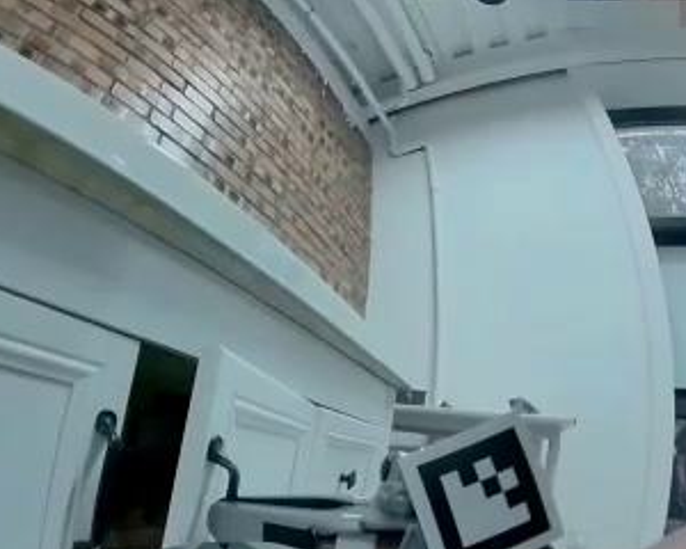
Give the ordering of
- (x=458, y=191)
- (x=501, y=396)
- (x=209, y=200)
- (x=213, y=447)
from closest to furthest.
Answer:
(x=213, y=447)
(x=209, y=200)
(x=501, y=396)
(x=458, y=191)

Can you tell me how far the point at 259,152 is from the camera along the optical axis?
126.4cm

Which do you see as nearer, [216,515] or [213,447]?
[216,515]

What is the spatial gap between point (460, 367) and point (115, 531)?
155.8 centimetres

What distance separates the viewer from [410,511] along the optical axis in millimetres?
165

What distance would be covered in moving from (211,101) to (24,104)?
3.475ft

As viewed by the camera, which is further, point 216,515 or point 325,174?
point 325,174

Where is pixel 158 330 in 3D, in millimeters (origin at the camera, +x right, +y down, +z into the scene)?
(-156, 44, 267)

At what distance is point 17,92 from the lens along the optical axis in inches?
5.97

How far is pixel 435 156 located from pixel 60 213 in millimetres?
2178

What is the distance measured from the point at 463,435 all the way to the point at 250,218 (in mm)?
266

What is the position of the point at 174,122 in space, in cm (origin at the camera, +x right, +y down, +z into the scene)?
(-44.5, -46.6, 92.1)

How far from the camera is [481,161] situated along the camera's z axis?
2.012m

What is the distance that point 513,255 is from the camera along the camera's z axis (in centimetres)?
170.9

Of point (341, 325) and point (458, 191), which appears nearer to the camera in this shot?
point (341, 325)

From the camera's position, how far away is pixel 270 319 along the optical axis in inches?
16.29

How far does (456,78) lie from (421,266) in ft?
4.095

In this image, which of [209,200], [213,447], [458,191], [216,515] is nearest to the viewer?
[216,515]

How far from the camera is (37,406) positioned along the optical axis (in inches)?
6.24

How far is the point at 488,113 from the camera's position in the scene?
84.12 inches

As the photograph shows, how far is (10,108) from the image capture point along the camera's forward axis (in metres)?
0.147

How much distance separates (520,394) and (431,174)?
124.6cm

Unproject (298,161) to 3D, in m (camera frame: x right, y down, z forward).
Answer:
(-0.169, -0.480, 1.498)
